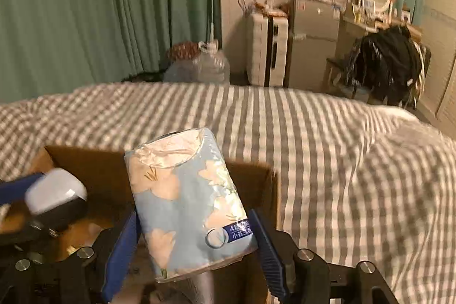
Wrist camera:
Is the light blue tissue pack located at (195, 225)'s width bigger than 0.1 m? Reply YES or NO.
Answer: NO
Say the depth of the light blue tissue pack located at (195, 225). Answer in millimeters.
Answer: 99 mm
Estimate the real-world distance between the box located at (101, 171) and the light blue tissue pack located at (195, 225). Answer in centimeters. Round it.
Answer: 13 cm
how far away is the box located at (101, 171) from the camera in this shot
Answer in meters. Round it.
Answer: 0.20 m
